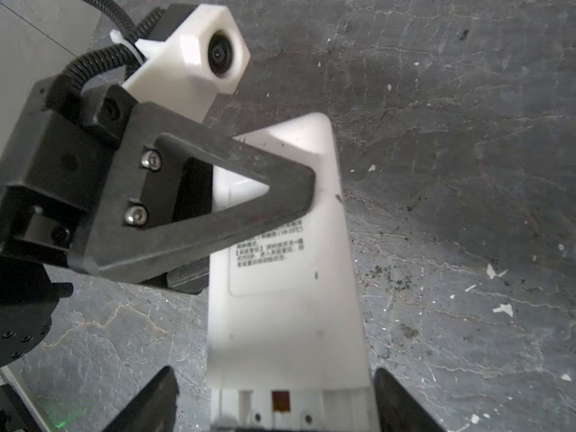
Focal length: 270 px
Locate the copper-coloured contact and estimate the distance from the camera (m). (279,400), 0.078 meters
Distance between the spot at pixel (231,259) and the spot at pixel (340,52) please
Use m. 0.247 meters
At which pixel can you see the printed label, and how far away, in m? (268,251), 0.092 meters
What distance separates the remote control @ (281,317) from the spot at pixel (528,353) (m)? 0.197 meters
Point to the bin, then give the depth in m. not in frame
